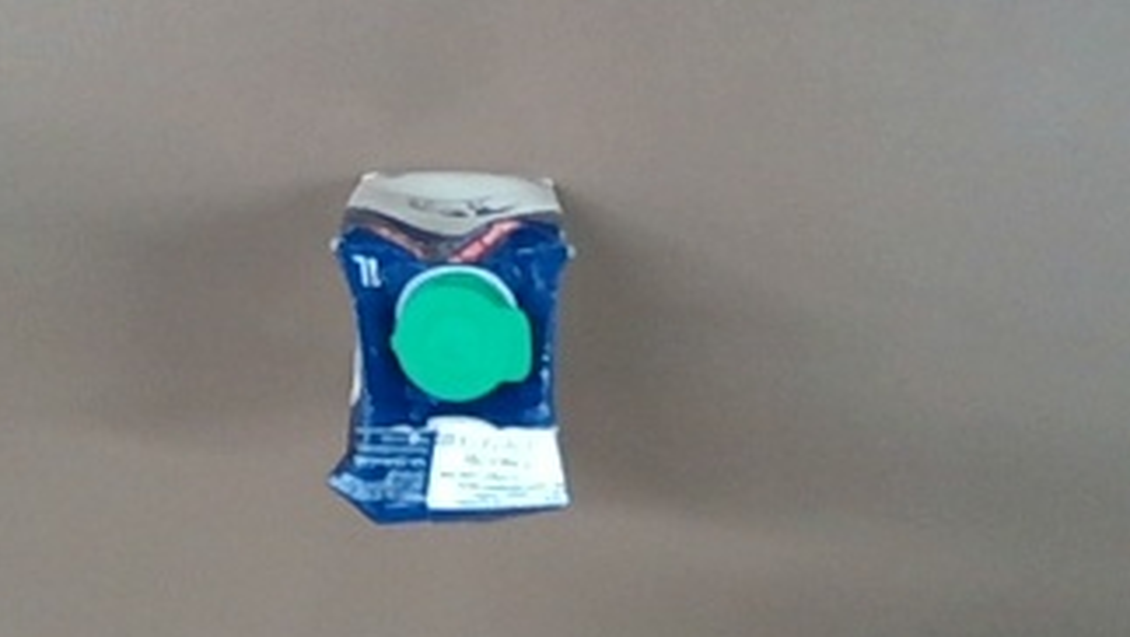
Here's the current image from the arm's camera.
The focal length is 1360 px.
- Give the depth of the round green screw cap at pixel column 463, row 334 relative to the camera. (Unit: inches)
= 13.5
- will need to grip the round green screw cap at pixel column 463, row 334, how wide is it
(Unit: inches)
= 1.3
